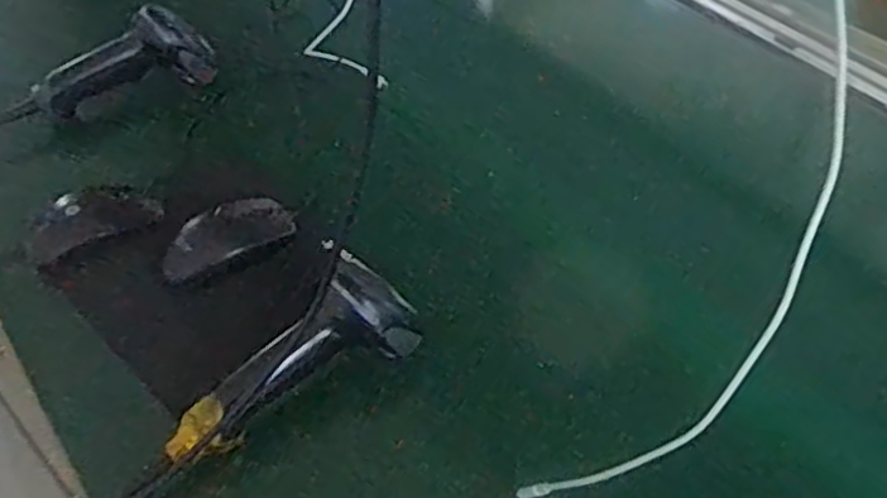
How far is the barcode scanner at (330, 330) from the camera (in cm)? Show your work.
Edges: (366, 263), (172, 462)
True size ≈ 19.1 cm
Size in the image = sqrt((366 - 172)^2 + (462 - 263)^2) = 278 px
Focal length ≈ 800 px
Distance from the camera = focal length * true size / size in the image = 800 * 19.1 / 278 = 55.0 cm
